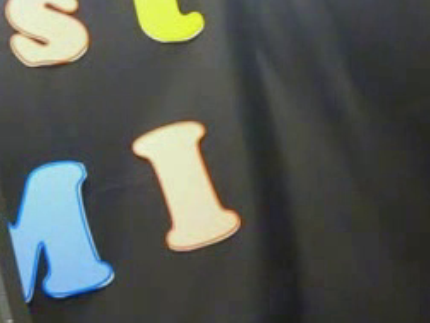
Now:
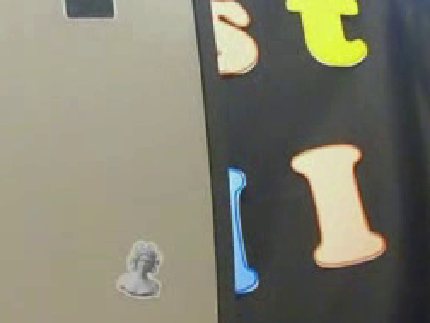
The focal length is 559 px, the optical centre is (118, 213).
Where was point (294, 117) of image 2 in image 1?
[131, 99]
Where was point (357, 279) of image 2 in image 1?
[215, 260]
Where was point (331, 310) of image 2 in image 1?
[193, 294]
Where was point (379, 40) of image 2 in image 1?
[216, 10]
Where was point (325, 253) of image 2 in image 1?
[177, 237]
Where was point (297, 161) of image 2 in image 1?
[138, 144]
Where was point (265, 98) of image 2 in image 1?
[98, 83]
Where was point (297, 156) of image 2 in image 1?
[138, 139]
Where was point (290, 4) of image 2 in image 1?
out of view
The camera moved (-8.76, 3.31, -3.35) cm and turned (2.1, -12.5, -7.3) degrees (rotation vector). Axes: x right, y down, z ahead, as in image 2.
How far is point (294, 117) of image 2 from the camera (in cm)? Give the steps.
In image 1: (131, 99)
Lens distortion: too large to triangulate
Depth ≈ 130.6 cm
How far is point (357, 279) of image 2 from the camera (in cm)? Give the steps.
In image 1: (215, 260)
Lens distortion: too large to triangulate
Depth ≈ 119.9 cm
